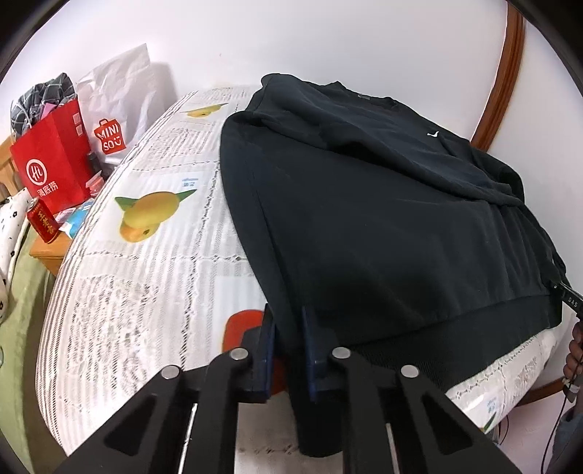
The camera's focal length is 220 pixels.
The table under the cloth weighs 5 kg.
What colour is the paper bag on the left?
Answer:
The paper bag is red.
How far off is point (x=296, y=389) from whoever took this picture? A rough figure will do.
Answer:
4 inches
What's the distance from my viewpoint to the black sweatshirt at (x=383, y=204)? A rough figure will do.
Answer:
7 inches
Work out whether point (x=198, y=72) or the white fruit-print cloth at (x=146, y=277) is the more distant one.
Answer:
point (x=198, y=72)
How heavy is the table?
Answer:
5 kg
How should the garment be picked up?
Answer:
Pinch a loose edge of the fabric and lift it gently so the cloth beneath isn't dragged along.
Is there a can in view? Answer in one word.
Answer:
Yes
